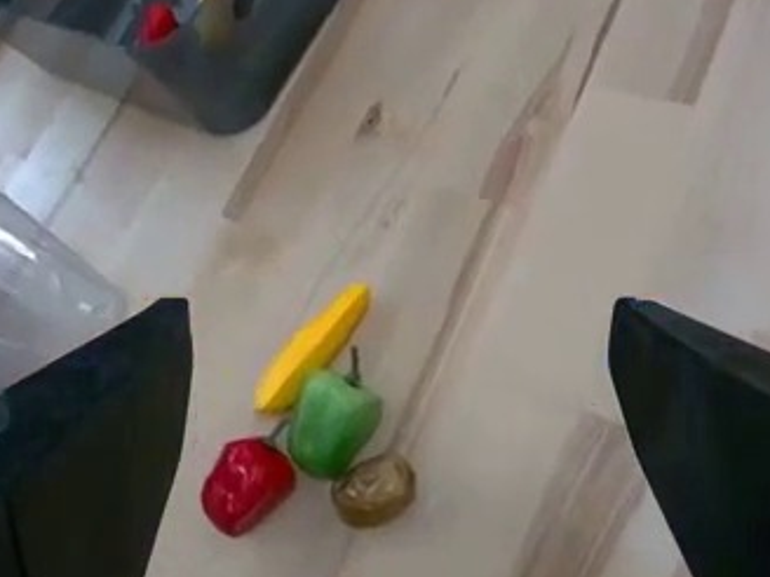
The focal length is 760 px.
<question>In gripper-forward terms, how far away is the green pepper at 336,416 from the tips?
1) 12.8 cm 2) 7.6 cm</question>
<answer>1</answer>
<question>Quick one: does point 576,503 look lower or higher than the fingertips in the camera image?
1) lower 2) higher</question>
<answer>1</answer>
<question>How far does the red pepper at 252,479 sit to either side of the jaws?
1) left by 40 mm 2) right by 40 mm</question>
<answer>1</answer>
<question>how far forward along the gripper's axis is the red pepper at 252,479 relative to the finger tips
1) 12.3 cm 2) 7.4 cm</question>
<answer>1</answer>
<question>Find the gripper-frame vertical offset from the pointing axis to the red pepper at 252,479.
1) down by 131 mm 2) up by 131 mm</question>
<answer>1</answer>
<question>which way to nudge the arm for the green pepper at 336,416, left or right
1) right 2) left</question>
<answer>2</answer>
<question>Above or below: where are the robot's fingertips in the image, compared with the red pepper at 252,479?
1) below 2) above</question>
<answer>2</answer>
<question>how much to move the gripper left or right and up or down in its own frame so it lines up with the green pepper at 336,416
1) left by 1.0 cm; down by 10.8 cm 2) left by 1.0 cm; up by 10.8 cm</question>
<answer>1</answer>
